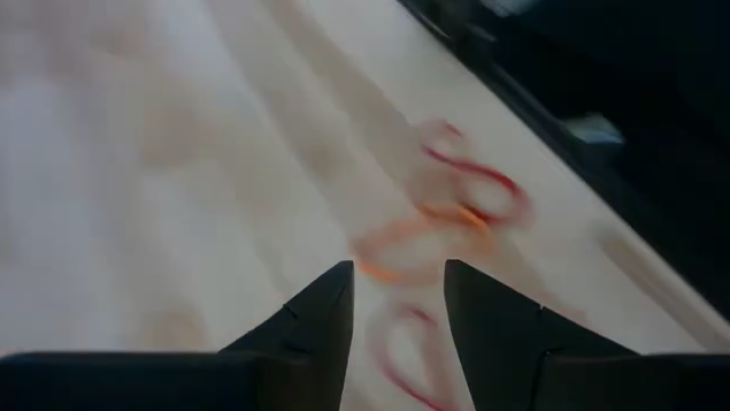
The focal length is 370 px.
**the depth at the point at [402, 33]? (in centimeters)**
29.2cm

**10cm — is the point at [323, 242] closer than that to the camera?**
no

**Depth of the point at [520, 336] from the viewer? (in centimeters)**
6.5cm

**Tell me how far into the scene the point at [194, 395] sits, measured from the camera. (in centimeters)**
3.5cm

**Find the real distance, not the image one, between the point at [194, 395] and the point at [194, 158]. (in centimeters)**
24.1cm

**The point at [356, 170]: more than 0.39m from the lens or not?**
no

